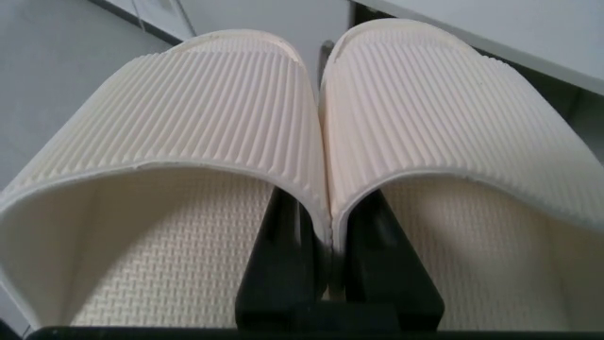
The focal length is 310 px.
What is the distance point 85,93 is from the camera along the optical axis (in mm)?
1273

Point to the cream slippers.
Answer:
(217, 112)
